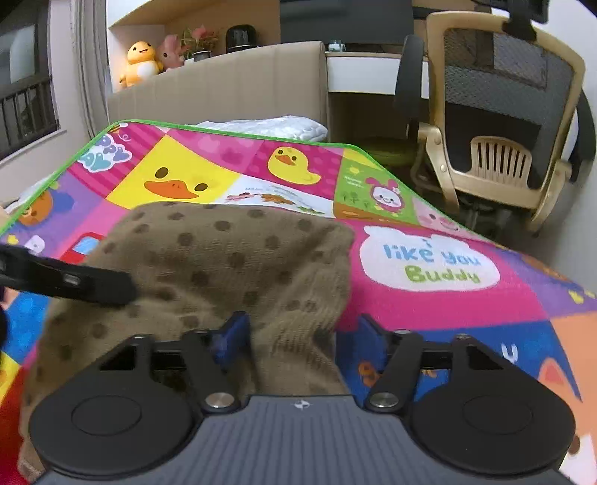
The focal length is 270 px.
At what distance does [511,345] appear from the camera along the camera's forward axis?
158 mm

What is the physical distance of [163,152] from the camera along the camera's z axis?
19.20 inches

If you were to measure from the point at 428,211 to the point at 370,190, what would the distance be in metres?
0.150

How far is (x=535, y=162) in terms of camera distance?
560mm

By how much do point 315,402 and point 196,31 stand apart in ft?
5.445

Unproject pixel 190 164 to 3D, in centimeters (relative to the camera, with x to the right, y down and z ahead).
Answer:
(-22.9, -17.2, 51.2)

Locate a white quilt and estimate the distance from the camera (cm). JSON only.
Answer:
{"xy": [269, 125], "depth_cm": 91.5}

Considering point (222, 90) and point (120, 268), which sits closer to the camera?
point (120, 268)

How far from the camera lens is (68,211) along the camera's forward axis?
32.4cm

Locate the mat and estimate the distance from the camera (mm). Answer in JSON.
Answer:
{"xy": [429, 310], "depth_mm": 197}

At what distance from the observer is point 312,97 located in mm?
989

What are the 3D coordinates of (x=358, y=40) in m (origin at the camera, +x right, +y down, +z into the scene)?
(0.269, -1.034, 1.075)

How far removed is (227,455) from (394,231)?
28.6 centimetres

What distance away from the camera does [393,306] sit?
0.202m

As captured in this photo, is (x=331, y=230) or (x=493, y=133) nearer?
(x=331, y=230)

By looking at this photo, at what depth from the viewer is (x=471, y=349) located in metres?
0.078

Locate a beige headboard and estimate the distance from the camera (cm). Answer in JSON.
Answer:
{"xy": [224, 82], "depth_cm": 104.3}

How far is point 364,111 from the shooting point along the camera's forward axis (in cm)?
117.6

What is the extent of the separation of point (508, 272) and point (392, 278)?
0.132m

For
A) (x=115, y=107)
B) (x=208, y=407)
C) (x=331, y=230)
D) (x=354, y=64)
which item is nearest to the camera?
(x=208, y=407)
